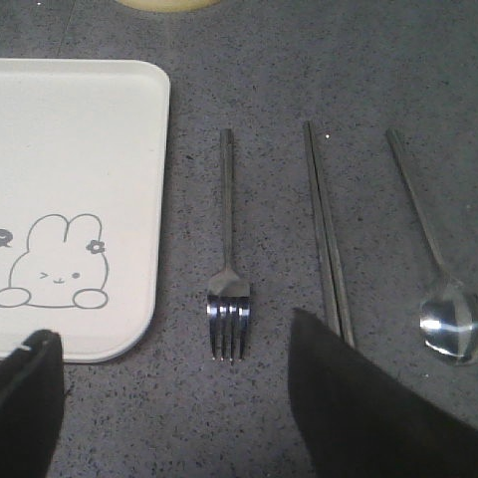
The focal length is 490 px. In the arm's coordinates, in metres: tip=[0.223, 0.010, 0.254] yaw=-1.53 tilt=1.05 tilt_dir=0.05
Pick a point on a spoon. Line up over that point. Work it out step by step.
Spoon: at (454, 321)
Where the gripper would land: below the image
Gap right in the image ≈ 0.149 m
Gap up in the image ≈ 0.083 m
Image right, in the arm's axes = (cos(yaw), sin(yaw)) = (cos(-1.53), sin(-1.53)) = (0.041, -0.999)
Image up, in the arm's axes = (-sin(yaw), cos(yaw)) = (0.999, 0.041)
Move = gap right × image right + gap up × image up = 0.149 × (0.041, -0.999) + 0.083 × (0.999, 0.041) = (0.089, -0.145) m
Target = tip + move = (0.223, 0.010) + (0.089, -0.145) = (0.312, -0.135) m
Distance to move = √(0.089² + (-0.145)²) = 0.170 m
Lined up already (within 0.02 m)? 0.170 ≥ 0.02, so no
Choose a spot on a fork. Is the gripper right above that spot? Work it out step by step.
Fork: at (228, 270)
Where the gripper would land: below the image
Gap right in the image ≈ 0.027 m
Gap up in the image ≈ 0.120 m
Image right, in the arm's axes = (cos(yaw), sin(yaw)) = (cos(-1.53), sin(-1.53)) = (0.041, -0.999)
Image up, in the arm's axes = (-sin(yaw), cos(yaw)) = (0.999, 0.041)
Move = gap right × image right + gap up × image up = 0.027 × (0.041, -0.999) + 0.120 × (0.999, 0.041) = (0.121, -0.022) m
Target = tip + move = (0.223, 0.010) + (0.121, -0.022) = (0.344, -0.012) m
Distance to move = √(0.121² + (-0.022)²) = 0.123 m
Lined up (within 0.02 m)? 0.123 ≥ 0.02, so no
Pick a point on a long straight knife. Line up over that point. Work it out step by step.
Long straight knife: at (325, 233)
Where the gripper would land: below the image
Gap right in the image ≈ 0.090 m
Gap up in the image ≈ 0.145 m
Image right, in the arm's axes = (cos(yaw), sin(yaw)) = (cos(-1.53), sin(-1.53)) = (0.041, -0.999)
Image up, in the arm's axes = (-sin(yaw), cos(yaw)) = (0.999, 0.041)
Move = gap right × image right + gap up × image up = 0.090 × (0.041, -0.999) + 0.145 × (0.999, 0.041) = (0.149, -0.084) m
Target = tip + move = (0.223, 0.010) + (0.149, -0.084) = (0.372, -0.074) m
Distance to move = √(0.149² + (-0.084)²) = 0.171 m
Lined up already (within 0.02 m)? 0.171 ≥ 0.02, so no
